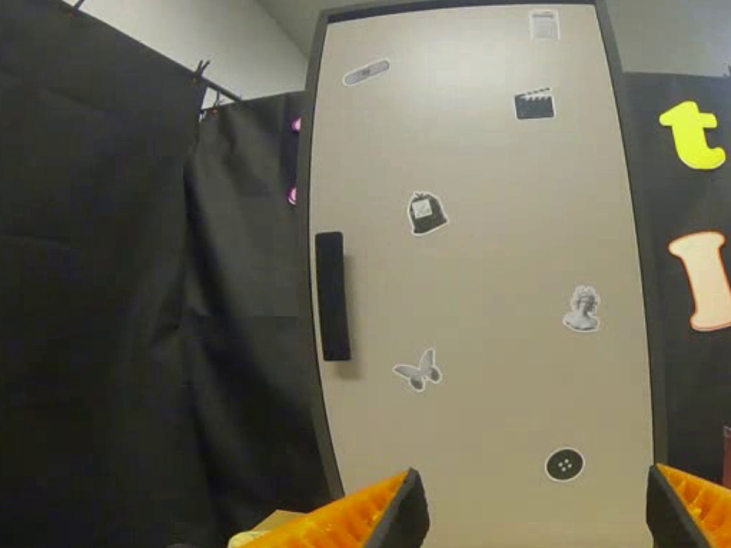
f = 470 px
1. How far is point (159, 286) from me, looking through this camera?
1135 millimetres.
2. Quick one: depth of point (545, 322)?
427 millimetres.
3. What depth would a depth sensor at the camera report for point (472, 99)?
483 millimetres.
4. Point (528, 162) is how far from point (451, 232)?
117 millimetres.
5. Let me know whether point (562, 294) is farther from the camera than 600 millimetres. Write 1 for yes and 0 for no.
0
